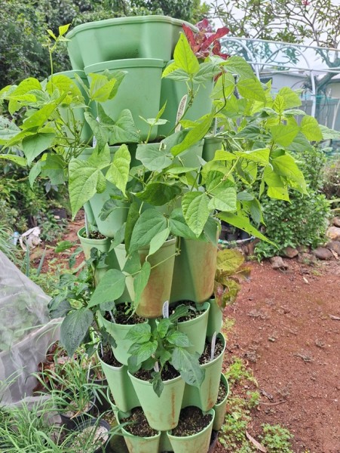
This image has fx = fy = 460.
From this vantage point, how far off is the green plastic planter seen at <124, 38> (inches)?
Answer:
Estimated at 39 inches.
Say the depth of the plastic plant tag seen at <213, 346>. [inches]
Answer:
I'd say 52 inches.
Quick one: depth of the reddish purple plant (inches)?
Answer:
Around 40 inches.
